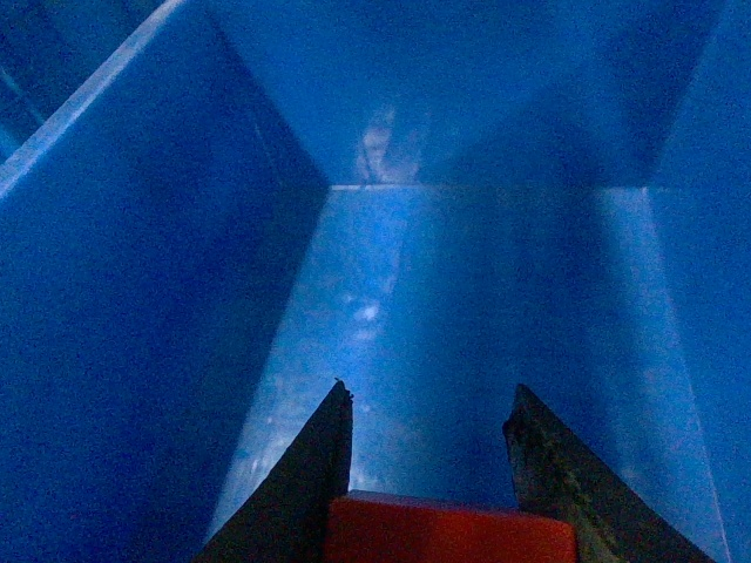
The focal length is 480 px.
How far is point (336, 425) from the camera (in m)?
0.083
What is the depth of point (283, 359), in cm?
32.5
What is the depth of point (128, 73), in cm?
26.3
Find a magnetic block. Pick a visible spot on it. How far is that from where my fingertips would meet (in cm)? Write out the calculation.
Where the fingertips would meet: pixel (427, 400), depth ~ 10.1 cm
Magnetic block: pixel (452, 530), depth ~ 6.5 cm
Ahead = object depth - fingertip depth = 6.5 - 10.1 = -3.6 cm
Right of the fingertips ~ 0.0 cm
Down from the fingertips ~ 1.0 cm
Total distance = sqrt(ahead**2 + right**2 + down**2) = sqrt((-3.6)**2 + 0.0**2 + 1.0**2) = 3.7 cm
